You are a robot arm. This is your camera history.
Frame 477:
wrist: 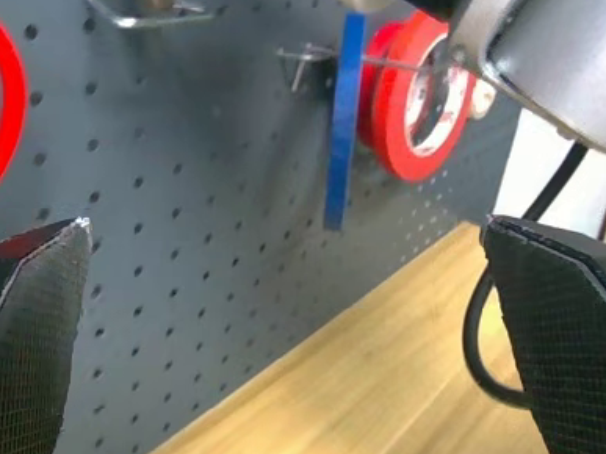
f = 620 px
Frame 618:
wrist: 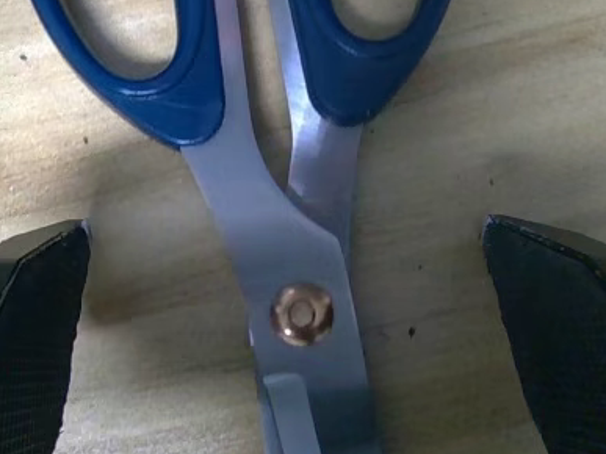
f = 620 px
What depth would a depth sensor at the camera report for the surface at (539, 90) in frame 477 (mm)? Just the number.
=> 149
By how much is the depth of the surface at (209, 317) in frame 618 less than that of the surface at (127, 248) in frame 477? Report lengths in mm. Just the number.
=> 177
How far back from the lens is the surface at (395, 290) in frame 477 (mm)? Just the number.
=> 545
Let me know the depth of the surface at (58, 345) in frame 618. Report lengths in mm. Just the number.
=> 85
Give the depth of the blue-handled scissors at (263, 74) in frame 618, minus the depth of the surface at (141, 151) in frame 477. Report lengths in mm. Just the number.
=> -156
